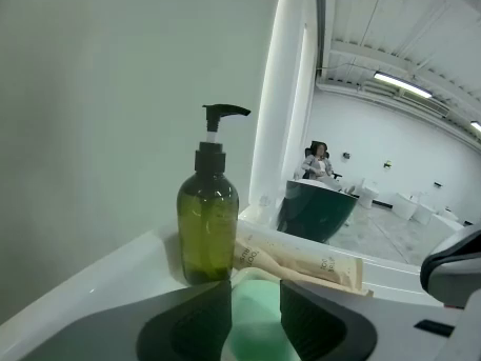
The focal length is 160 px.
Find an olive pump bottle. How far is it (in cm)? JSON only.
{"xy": [208, 203], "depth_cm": 12.4}
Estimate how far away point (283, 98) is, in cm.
83.9
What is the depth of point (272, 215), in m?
1.10
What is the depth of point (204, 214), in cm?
12.4
